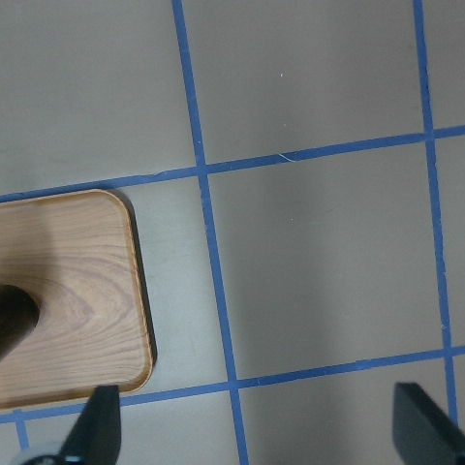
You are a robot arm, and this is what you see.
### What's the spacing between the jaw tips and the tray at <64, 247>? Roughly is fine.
37 cm

